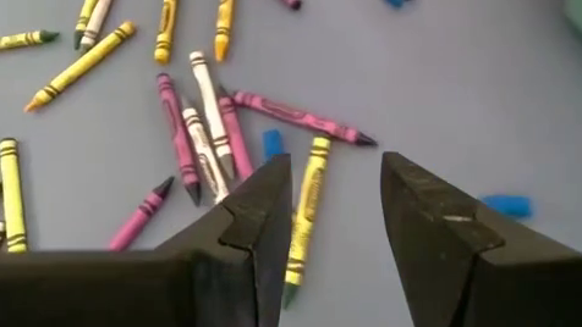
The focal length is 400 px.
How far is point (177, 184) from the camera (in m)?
0.233
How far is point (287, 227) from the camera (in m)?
0.092
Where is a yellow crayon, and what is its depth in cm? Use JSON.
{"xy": [103, 48], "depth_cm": 27.9}
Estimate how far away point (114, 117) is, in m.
0.260
